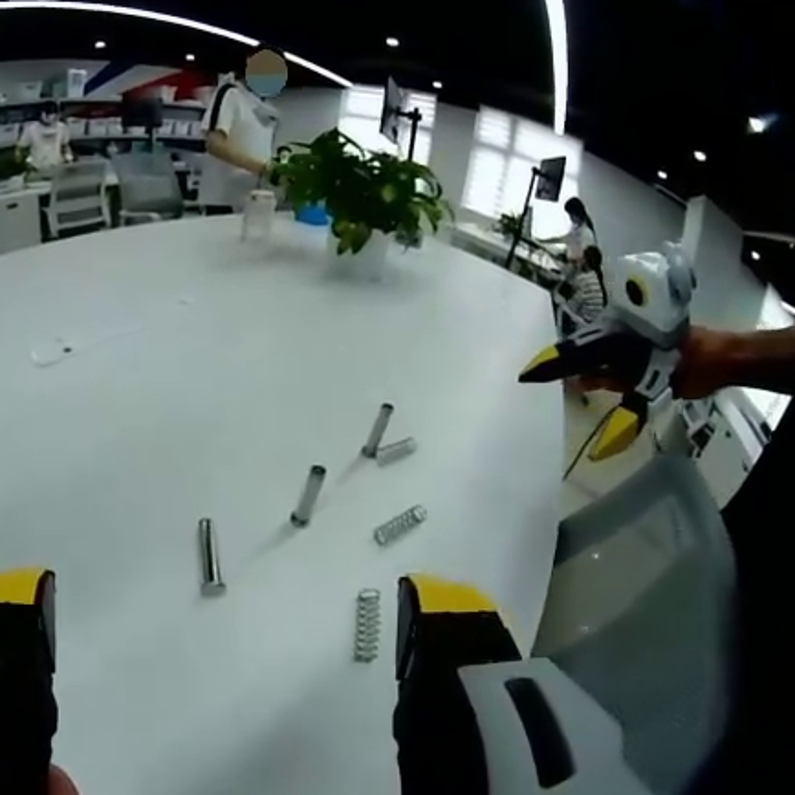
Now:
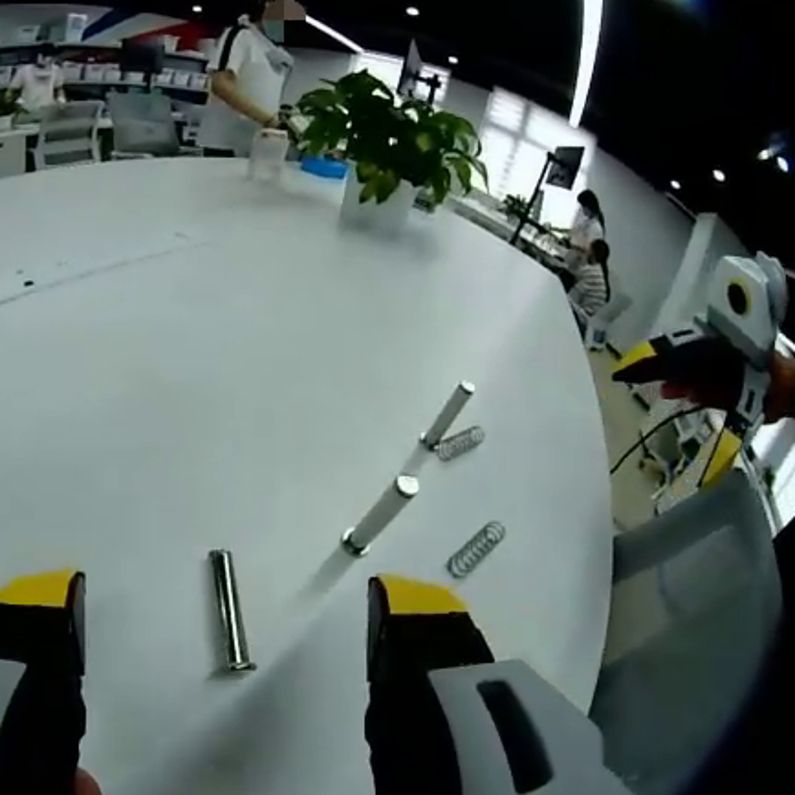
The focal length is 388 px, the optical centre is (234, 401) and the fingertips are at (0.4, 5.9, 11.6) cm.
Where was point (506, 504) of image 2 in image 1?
[440, 495]
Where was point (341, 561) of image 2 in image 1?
[291, 529]
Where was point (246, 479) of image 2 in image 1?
[227, 481]
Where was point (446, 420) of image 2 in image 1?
[378, 431]
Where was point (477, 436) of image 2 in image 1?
[411, 445]
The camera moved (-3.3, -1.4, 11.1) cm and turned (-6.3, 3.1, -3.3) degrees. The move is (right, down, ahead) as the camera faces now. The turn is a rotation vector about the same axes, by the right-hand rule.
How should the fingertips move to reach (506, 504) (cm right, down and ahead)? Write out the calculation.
Same point in image 1: (440, 495)
Lens distortion: too large to triangulate
Estimated depth ~ 22.8 cm
Right of the camera ~ 20.1 cm
Down from the camera ~ 7.6 cm
Offset = (right, down, depth) - fingertips = (20.1, 7.6, 22.8) - (0.4, 5.9, 11.6) = (19.7, 1.7, 11.2) cm
Would closing now pinch that exact spot? no
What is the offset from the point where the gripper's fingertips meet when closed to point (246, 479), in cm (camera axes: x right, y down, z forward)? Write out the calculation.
Same point in image 1: (227, 481)
Lens distortion: small
Without the rotation = (227, 481) rotated by (6.3, -3.1, 3.3) degrees = (203, 436)
Shift in x = 203 - 246 = -43 px
Pixels from centre = 203 - 234 = -31 px
Depth = (focal length * move right - pixels from centre * move ahead) / shift = (388 * (-3.3) - (-31) * 11.1) / (-43) = (-1280.4 - (-344.1)) / (-43) = -936.3 / (-43) = 21.8 cm
Right of the camera = (x - centre x) * depth / focal length = (246 - 234) * 21.8 / 388 = 0.7 cm
Down from the camera = (y - centre y) * depth / focal length = (479 - 401) * 21.8 / 388 = 4.4 cm
Offset = (right, down, depth) - fingertips = (0.7, 4.4, 21.8) - (0.4, 5.9, 11.6) = (0.3, -1.5, 10.2) cm
Would closing now pinch that exact spot? no
